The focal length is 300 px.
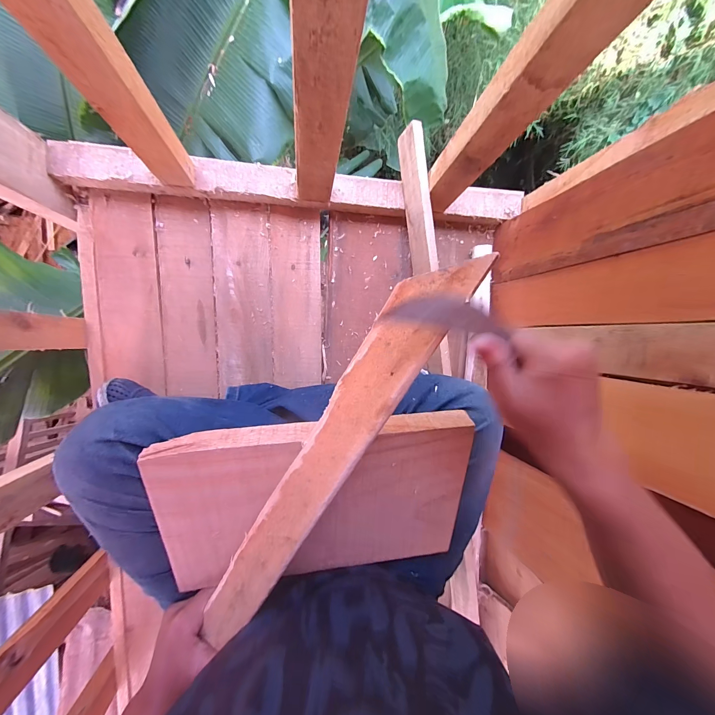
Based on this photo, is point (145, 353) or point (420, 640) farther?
point (145, 353)

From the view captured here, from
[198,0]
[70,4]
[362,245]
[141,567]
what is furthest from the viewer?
[198,0]

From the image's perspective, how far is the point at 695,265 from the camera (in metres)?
0.288

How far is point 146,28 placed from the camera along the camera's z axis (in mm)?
804

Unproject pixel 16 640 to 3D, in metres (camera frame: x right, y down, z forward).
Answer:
(-0.421, 0.350, 0.375)

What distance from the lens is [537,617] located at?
50.8 cm

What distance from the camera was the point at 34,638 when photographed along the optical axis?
1.276ft

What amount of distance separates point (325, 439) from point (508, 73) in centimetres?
37.4

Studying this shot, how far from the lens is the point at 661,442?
0.321 meters

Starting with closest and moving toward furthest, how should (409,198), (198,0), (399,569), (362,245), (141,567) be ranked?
1. (141,567)
2. (399,569)
3. (409,198)
4. (362,245)
5. (198,0)

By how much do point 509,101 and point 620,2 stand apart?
0.301 ft

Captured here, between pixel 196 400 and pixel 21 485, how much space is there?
22.0 cm

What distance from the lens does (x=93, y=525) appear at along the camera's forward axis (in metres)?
0.314

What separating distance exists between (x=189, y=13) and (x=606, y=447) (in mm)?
1345

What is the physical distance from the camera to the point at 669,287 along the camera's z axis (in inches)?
12.27

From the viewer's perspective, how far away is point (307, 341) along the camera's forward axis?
54.7cm

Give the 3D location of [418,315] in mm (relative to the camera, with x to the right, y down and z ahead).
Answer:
(42, -29, 208)

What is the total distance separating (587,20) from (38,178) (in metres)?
0.633

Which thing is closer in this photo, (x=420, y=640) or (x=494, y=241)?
(x=420, y=640)

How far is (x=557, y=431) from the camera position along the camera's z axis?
8.24 inches

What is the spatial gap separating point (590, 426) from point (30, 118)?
1617mm

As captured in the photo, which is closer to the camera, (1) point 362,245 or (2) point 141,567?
(2) point 141,567

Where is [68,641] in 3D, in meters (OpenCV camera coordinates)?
(-1.159, 1.137, 1.214)
